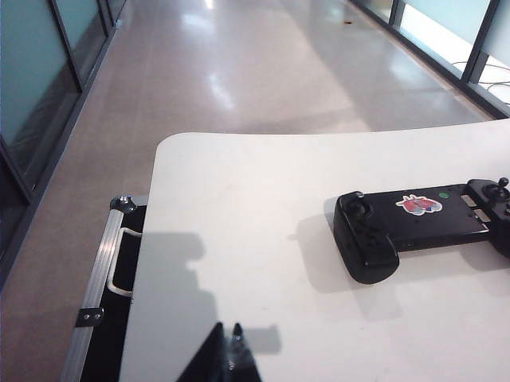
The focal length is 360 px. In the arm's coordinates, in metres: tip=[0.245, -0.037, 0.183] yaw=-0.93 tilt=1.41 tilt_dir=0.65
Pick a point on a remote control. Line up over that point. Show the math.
Remote control: pixel (414, 227)
Where the gripper would land: below the image
Offset right in the image ≈ 0.166 m
Offset up in the image ≈ 0.241 m
Image right, in the arm's axes = (cos(yaw), sin(yaw)) = (cos(-0.93), sin(-0.93)) = (0.598, -0.802)
Image up, in the arm's axes = (-sin(yaw), cos(yaw)) = (0.802, 0.598)
Move = offset right × image right + offset up × image up = 0.166 × (0.598, -0.802) + 0.241 × (0.802, 0.598) = (0.293, 0.011) m
Goal = tip + move = (0.245, -0.037) + (0.293, 0.011) = (0.538, -0.026) m
Length of the move = √(0.293² + 0.011²) = 0.293 m
Already lined up (within 0.02 m)? 0.293 ≥ 0.02, so no
